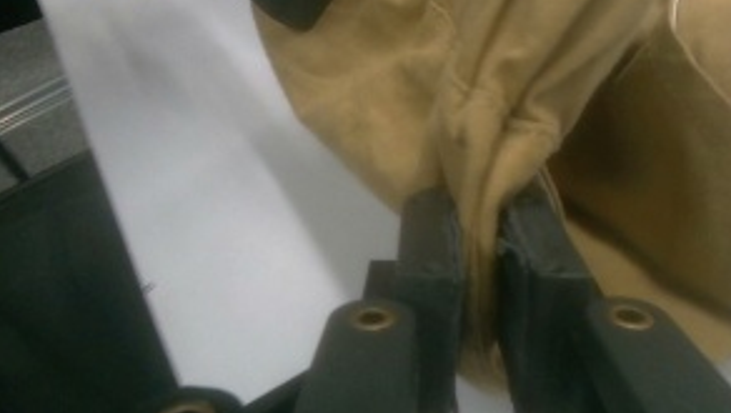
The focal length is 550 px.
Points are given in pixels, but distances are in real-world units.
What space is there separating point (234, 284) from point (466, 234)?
0.368 ft

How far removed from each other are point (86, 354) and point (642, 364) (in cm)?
26.3

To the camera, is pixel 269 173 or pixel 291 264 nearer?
pixel 291 264

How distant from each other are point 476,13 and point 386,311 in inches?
2.24

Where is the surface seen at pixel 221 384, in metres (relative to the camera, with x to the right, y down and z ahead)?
(-0.042, 0.053, 0.168)

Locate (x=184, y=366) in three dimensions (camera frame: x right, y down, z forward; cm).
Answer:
(-5.5, 4.9, 17.3)

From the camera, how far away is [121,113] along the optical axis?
0.236 metres

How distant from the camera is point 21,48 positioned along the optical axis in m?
1.340

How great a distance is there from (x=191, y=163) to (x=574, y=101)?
0.159 meters

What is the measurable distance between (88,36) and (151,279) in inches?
5.58

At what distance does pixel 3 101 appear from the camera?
126.0cm

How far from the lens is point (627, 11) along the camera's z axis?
0.089 m

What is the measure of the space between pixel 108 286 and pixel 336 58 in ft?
0.649

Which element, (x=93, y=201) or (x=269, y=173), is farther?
(x=93, y=201)

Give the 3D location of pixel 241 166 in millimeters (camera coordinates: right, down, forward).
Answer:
(-46, -15, 210)

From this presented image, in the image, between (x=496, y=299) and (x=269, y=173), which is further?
(x=269, y=173)

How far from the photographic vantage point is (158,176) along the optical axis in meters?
0.215

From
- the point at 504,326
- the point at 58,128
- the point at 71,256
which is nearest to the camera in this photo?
the point at 504,326

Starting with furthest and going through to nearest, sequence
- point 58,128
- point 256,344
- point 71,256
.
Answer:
point 58,128 > point 71,256 > point 256,344

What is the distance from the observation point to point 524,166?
94 mm

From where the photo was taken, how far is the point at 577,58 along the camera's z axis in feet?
0.300

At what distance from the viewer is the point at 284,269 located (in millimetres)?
184

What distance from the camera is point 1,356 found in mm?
266
